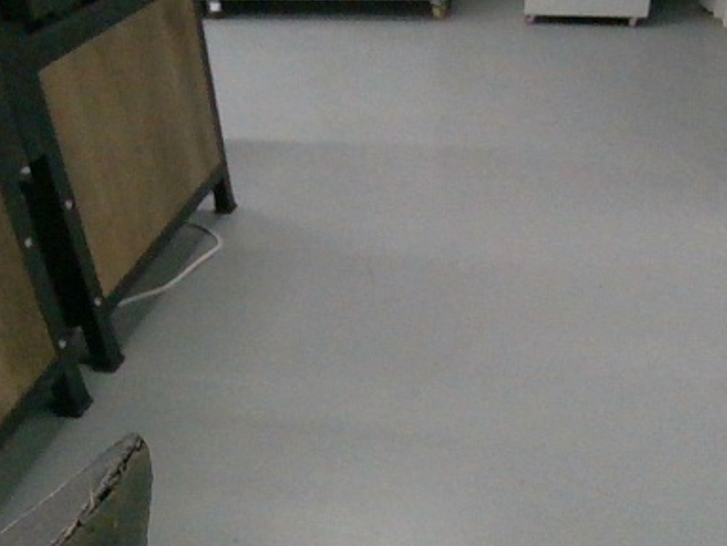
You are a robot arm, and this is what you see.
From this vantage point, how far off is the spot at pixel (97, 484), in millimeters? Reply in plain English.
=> In this image, the depth of the spot at pixel (97, 484) is roughly 87 mm.
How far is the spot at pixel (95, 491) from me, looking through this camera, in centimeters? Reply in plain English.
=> The spot at pixel (95, 491) appears at a camera distance of 8.5 cm.
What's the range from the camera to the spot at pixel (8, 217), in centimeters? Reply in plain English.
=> The spot at pixel (8, 217) has a depth from the camera of 111.8 cm.
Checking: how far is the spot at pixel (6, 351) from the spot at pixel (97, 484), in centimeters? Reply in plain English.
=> The distance of the spot at pixel (6, 351) from the spot at pixel (97, 484) is about 115.0 cm.
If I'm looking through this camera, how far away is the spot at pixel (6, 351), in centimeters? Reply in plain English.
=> Seen from the camera, the spot at pixel (6, 351) lies at a depth of 112.2 cm.
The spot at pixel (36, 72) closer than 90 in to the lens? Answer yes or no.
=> yes
